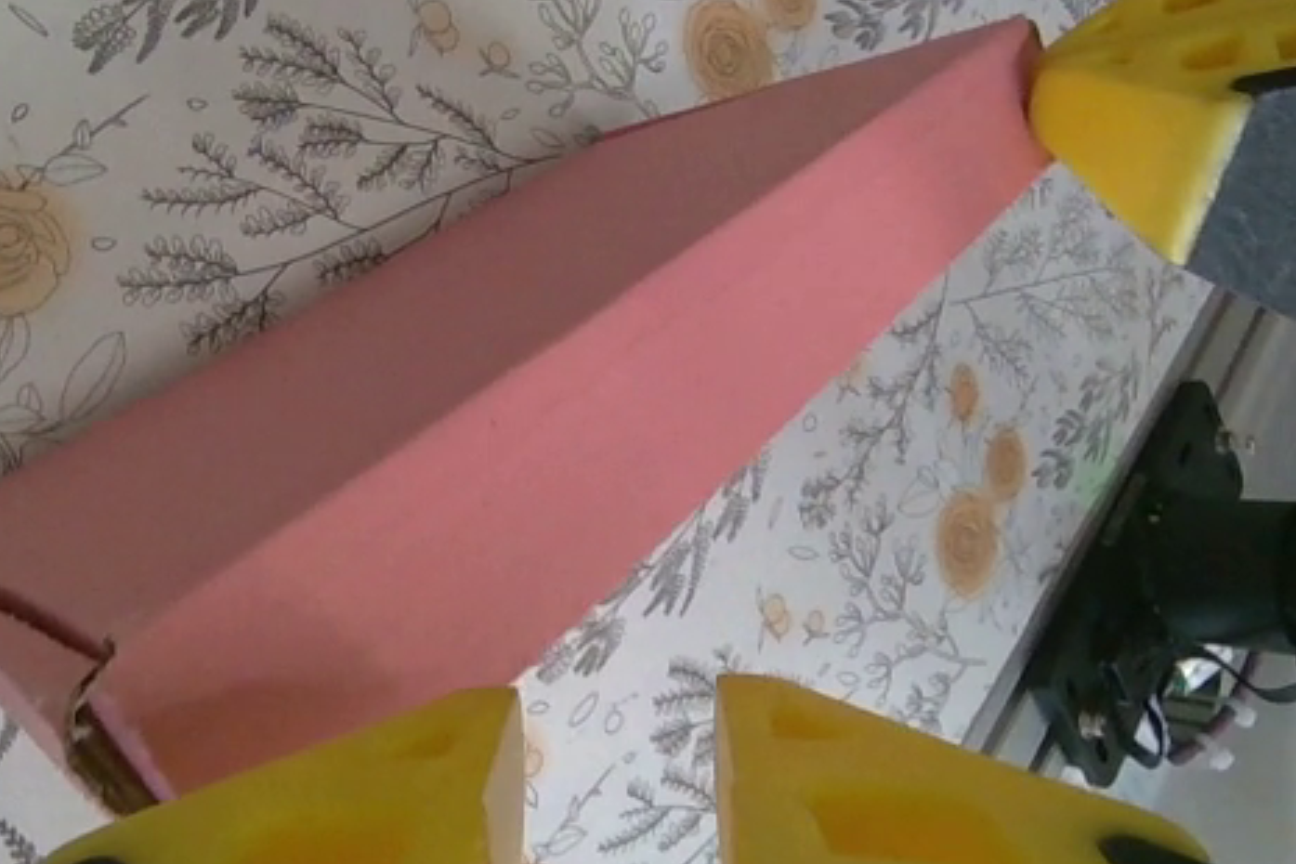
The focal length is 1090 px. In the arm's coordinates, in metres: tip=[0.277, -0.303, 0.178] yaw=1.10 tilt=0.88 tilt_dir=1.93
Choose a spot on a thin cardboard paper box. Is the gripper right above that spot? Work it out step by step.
Thin cardboard paper box: at (349, 525)
Going straight down, the gripper lands at: (431, 685)
Gap right in the picture ≈ -0.010 m
Gap up in the picture ≈ 0.017 m
Picture right, in the arm's axes = (cos(yaw), sin(yaw)) = (cos(1.10), sin(1.10)) = (0.454, 0.891)
Picture up, in the arm's axes = (-sin(yaw), cos(yaw)) = (-0.891, 0.454)
Move = gap right × picture right + gap up × picture up = -0.010 × (0.454, 0.891) + 0.017 × (-0.891, 0.454) = (-0.020, -0.001) m
New position = tip + move = (0.277, -0.303) + (-0.020, -0.001) = (0.257, -0.304) m
Distance to move = √((-0.020)² + (-0.001)²) = 0.02002 m
Lined up (within 0.02 m)? 0.02002 ≥ 0.02, so no
